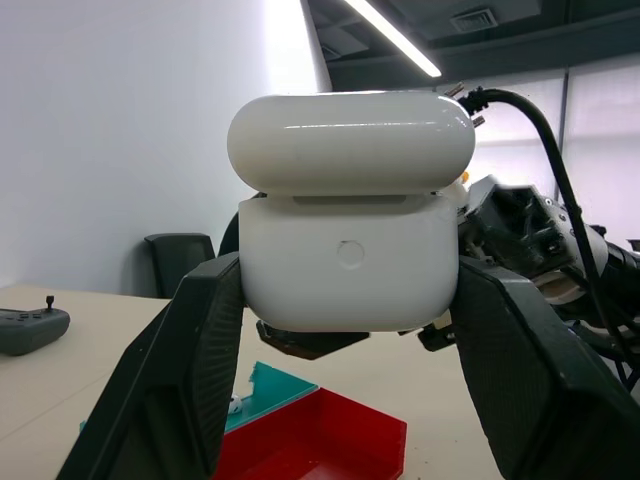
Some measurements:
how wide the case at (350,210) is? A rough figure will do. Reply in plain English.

Around 0.05 m across.

